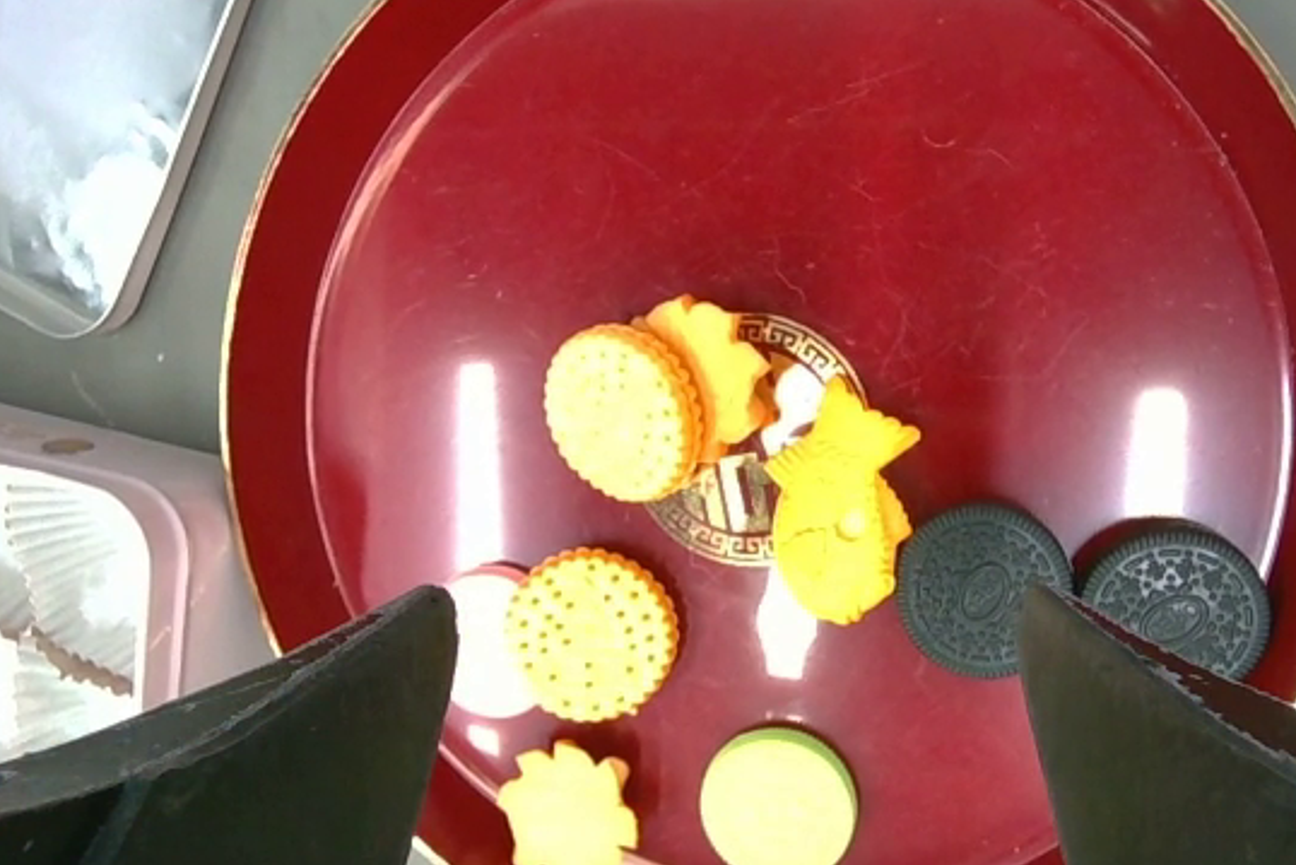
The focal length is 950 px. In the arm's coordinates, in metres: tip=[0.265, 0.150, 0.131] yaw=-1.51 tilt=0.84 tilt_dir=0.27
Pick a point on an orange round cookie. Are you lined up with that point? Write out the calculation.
Orange round cookie: at (622, 398)
Where the gripper would land if lowered straight down: (822, 535)
Gap right in the picture ~ -0.052 m
Gap up in the picture ~ 0.034 m
Picture right, in the arm's axes = (cos(yaw), sin(yaw)) = (cos(-1.51), sin(-1.51)) = (0.061, -0.998)
Picture up, in the arm's axes = (-sin(yaw), cos(yaw)) = (0.998, 0.061)
Move = gap right * picture right + gap up * picture up = -0.052 * (0.061, -0.998) + 0.034 * (0.998, 0.061) = (0.031, 0.054) m
Target = tip + move = (0.265, 0.150) + (0.031, 0.054) = (0.296, 0.204) m
Distance to move = sqrt(0.031**2 + 0.054**2) = 0.062 m
Lined up (within 0.02 m)? 0.062 >= 0.02, so no
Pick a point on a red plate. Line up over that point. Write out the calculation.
Red plate: at (955, 133)
Where the gripper would land if lowered straight down: (822, 535)
Gap right in the picture ~ 0.030 m
Gap up in the picture ~ 0.103 m
Picture right, in the arm's axes = (cos(yaw), sin(yaw)) = (cos(-1.51), sin(-1.51)) = (0.061, -0.998)
Picture up, in the arm's axes = (-sin(yaw), cos(yaw)) = (0.998, 0.061)
Move = gap right * picture right + gap up * picture up = 0.030 * (0.061, -0.998) + 0.103 * (0.998, 0.061) = (0.105, -0.024) m
Target = tip + move = (0.265, 0.150) + (0.105, -0.024) = (0.370, 0.126) m
Distance to move = sqrt(0.105**2 + (-0.024)**2) = 0.108 m
Already lined up (within 0.02 m)? 0.108 >= 0.02, so no
